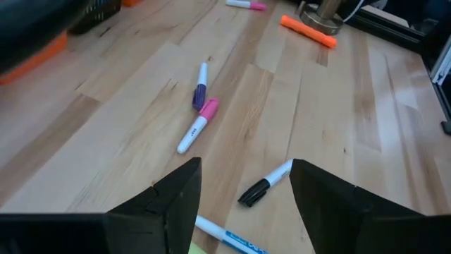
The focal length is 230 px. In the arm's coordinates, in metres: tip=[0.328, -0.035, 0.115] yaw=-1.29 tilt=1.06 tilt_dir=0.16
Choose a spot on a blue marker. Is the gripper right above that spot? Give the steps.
Blue marker: pixel (224, 236)
Where the gripper would land: (211, 236)
Gap right in the picture ≈ 0.010 m
Gap up in the picture ≈ 0.000 m
Picture right, in the arm's axes = (cos(yaw), sin(yaw)) = (cos(-1.29), sin(-1.29)) = (0.277, -0.961)
Picture up, in the arm's axes = (-sin(yaw), cos(yaw)) = (0.961, 0.277)
Move = gap right · picture right + gap up · picture up = 0.010 · (0.277, -0.961) + 0.000 · (0.961, 0.277) = (0.003, -0.010) m
Target = tip + move = (0.328, -0.035) + (0.003, -0.010) = (0.331, -0.045) m
Length of the move = √(0.003² + (-0.010)²) = 0.010 m
Lined up (within 0.02 m)? 0.010 < 0.02, so yes
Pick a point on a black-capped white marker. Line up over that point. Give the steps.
Black-capped white marker: pixel (256, 192)
Where the gripper would land: (211, 236)
Gap right in the picture ≈ 0.042 m
Gap up in the picture ≈ 0.042 m
Picture right, in the arm's axes = (cos(yaw), sin(yaw)) = (cos(-1.29), sin(-1.29)) = (0.277, -0.961)
Picture up, in the arm's axes = (-sin(yaw), cos(yaw)) = (0.961, 0.277)
Move = gap right · picture right + gap up · picture up = 0.042 · (0.277, -0.961) + 0.042 · (0.961, 0.277) = (0.052, -0.029) m
Target = tip + move = (0.328, -0.035) + (0.052, -0.029) = (0.380, -0.064) m
Length of the move = √(0.052² + (-0.029)²) = 0.060 m
Already lined up (within 0.02 m)? 0.060 ≥ 0.02, so no
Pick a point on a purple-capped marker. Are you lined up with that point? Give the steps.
Purple-capped marker: pixel (199, 95)
Where the gripper would land: (211, 236)
Gap right in the picture ≈ -0.024 m
Gap up in the picture ≈ 0.162 m
Picture right, in the arm's axes = (cos(yaw), sin(yaw)) = (cos(-1.29), sin(-1.29)) = (0.277, -0.961)
Picture up, in the arm's axes = (-sin(yaw), cos(yaw)) = (0.961, 0.277)
Move = gap right · picture right + gap up · picture up = -0.024 · (0.277, -0.961) + 0.162 · (0.961, 0.277) = (0.149, 0.068) m
Target = tip + move = (0.328, -0.035) + (0.149, 0.068) = (0.477, 0.033) m
Length of the move = √(0.149² + 0.068²) = 0.164 m
Lined up (within 0.02 m)? 0.164 ≥ 0.02, so no
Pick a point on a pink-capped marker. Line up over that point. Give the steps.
Pink-capped marker: pixel (207, 112)
Where the gripper would land: (211, 236)
Gap right in the picture ≈ -0.013 m
Gap up in the picture ≈ 0.135 m
Picture right, in the arm's axes = (cos(yaw), sin(yaw)) = (cos(-1.29), sin(-1.29)) = (0.277, -0.961)
Picture up, in the arm's axes = (-sin(yaw), cos(yaw)) = (0.961, 0.277)
Move = gap right · picture right + gap up · picture up = -0.013 · (0.277, -0.961) + 0.135 · (0.961, 0.277) = (0.126, 0.050) m
Target = tip + move = (0.328, -0.035) + (0.126, 0.050) = (0.454, 0.015) m
Length of the move = √(0.126² + 0.050²) = 0.136 m
Already lined up (within 0.02 m)? 0.136 ≥ 0.02, so no
